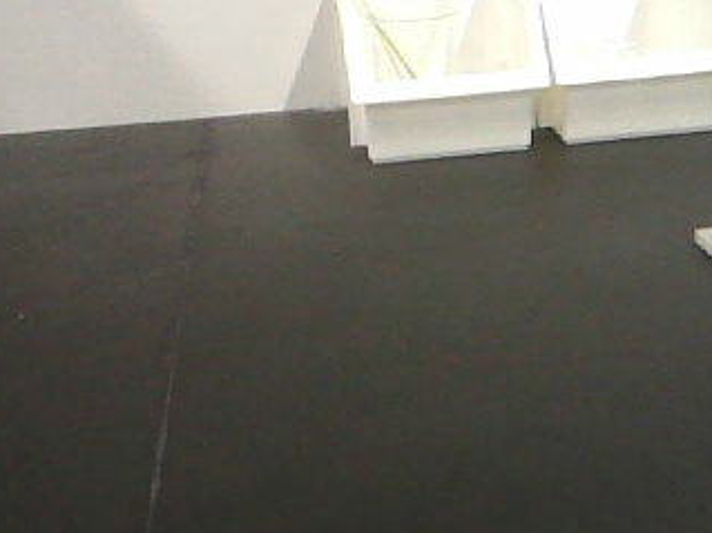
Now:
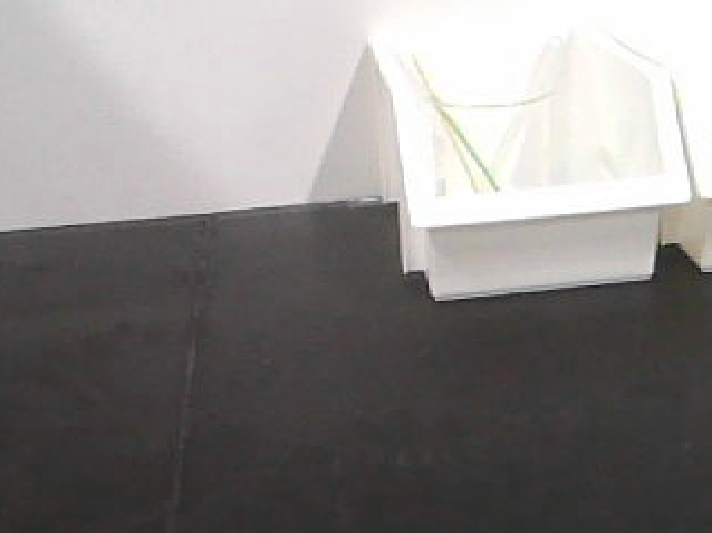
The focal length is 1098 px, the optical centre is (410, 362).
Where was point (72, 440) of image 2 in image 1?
[119, 236]
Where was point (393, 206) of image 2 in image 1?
[346, 108]
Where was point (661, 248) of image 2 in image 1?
[538, 128]
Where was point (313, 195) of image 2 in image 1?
[289, 104]
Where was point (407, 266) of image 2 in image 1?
[354, 142]
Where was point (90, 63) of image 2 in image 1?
[119, 0]
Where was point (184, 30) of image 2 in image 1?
out of view
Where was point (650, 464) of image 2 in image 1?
[498, 237]
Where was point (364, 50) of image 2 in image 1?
out of view
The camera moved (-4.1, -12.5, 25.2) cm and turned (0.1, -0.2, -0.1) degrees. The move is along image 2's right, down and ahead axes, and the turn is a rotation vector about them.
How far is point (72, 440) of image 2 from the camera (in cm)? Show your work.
Match in image 1: (119, 236)
Lens distortion: small
Without the rotation = (119, 236) rotated by (-0.1, 0.2, 0.1) degrees = (123, 238)
Parallax in y = 238 - 440 = -202 px
Pixels from centre = 238 - 362 = -124 px
Depth = (focal length * move down - pixels from centre * move ahead) / parallax = (1098 * (-12.5) - (-124) * 25.2) / (-202) = (-13725 - (-3124.8)) / (-202) = -10600.2 / (-202) = 52.5 cm
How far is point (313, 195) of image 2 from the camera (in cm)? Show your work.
Match in image 1: (289, 104)
Lens distortion: small
Without the rotation = (289, 104) rotated by (-0.1, 0.2, 0.1) degrees = (293, 106)
Parallax in y = 106 - 195 = -89 px
Pixels from centre = 106 - 362 = -256 px
Depth = (focal length * move down - pixels from centre * move ahead) / parallax = (1098 * (-12.5) - (-256) * 25.2) / (-89) = (-13725 - (-6451.2)) / (-89) = -7273.8 / (-89) = 81.7 cm
